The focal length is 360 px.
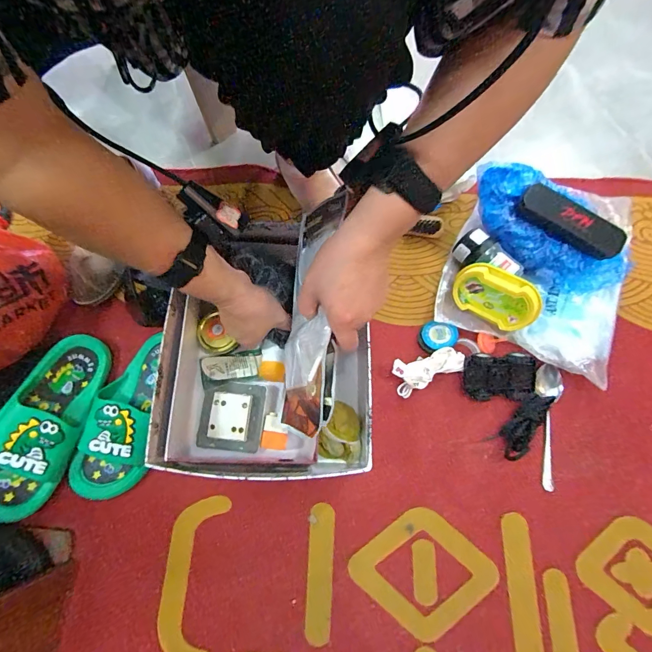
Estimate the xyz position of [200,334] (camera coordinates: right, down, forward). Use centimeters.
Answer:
(-17.7, 1.0, 49.4)

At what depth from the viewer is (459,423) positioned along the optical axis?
0.509 m

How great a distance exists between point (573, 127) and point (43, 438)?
3.278ft

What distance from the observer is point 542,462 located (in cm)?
50.6

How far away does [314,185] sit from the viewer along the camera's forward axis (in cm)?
55.4

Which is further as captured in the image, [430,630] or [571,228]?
[571,228]

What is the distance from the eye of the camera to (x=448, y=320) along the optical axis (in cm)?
52.8

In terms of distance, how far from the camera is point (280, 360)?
1.559 feet

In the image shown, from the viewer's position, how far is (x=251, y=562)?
1.536ft

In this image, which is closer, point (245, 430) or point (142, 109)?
point (245, 430)

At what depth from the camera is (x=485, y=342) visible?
52.8 cm

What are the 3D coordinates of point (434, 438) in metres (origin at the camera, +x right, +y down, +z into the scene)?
(0.147, 0.153, 0.507)

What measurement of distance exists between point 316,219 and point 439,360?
0.833 feet

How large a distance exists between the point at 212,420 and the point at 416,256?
403 millimetres

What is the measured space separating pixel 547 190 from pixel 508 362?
0.256 metres

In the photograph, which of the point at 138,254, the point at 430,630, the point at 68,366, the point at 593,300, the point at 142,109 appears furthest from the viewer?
the point at 142,109

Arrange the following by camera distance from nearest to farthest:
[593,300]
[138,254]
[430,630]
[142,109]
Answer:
[138,254] → [430,630] → [593,300] → [142,109]

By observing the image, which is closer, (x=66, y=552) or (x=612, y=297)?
(x=66, y=552)

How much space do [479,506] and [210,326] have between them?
0.429 m

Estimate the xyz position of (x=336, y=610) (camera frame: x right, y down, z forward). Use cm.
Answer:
(1.2, 34.1, 44.9)

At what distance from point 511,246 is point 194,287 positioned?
18.22 inches

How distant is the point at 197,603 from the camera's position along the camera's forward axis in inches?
17.59

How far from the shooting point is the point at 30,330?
471 mm
